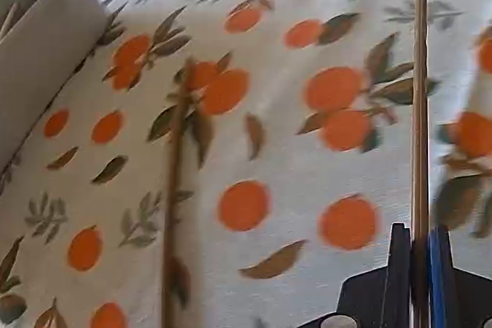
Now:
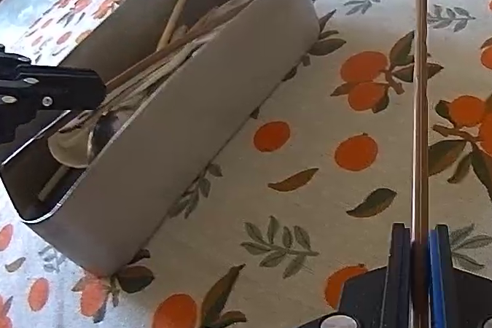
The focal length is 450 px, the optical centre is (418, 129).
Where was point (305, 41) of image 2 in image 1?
[88, 36]
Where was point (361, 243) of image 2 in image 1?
[96, 207]
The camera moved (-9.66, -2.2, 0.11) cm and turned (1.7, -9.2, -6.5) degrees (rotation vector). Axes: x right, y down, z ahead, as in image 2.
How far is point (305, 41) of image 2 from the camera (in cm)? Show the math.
In image 1: (88, 36)
Lens distortion: too large to triangulate
Estimated depth ≈ 26.0 cm
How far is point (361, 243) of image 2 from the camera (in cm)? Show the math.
In image 1: (96, 207)
Lens distortion: too large to triangulate
Estimated depth ≈ 18.1 cm
